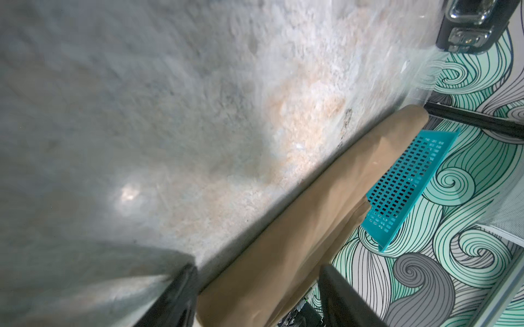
gripper translation to the black case at <476, 25> ... 0.276 meters right; 0.132 meters up; 0.221 meters forward
